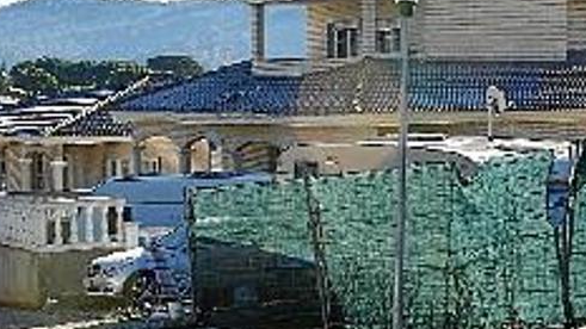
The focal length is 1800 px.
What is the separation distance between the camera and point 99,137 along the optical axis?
2001 inches

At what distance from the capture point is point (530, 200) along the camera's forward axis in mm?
19554

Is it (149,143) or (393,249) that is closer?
(393,249)

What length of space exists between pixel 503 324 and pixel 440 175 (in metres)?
1.81

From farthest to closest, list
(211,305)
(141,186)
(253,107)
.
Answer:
(253,107) > (141,186) > (211,305)

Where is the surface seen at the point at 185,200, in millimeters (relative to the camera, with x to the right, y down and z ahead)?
(-1418, 481, 23693)

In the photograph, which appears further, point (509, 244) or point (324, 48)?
point (324, 48)

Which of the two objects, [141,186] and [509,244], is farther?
[141,186]

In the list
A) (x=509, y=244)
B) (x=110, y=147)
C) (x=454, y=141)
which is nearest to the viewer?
(x=509, y=244)

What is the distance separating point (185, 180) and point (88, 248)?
10.2ft

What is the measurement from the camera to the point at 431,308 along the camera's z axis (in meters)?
19.7

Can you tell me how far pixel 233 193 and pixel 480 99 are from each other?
19268 millimetres

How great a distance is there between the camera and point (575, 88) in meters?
42.3

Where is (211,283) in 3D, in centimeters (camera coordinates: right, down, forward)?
(-106, 155, 2334)

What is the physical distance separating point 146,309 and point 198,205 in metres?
3.85

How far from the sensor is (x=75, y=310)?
28923 millimetres

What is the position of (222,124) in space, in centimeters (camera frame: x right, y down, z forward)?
(-169, -96, 4304)

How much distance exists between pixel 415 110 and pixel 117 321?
1565 cm

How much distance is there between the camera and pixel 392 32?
4413cm

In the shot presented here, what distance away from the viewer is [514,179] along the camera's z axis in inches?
773

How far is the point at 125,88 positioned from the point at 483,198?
1495 inches

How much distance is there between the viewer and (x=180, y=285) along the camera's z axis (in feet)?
83.8

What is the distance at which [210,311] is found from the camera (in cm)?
2341
